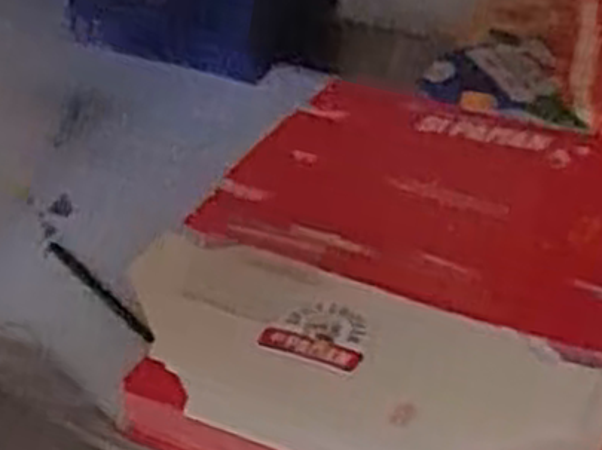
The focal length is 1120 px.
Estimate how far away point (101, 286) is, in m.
0.850
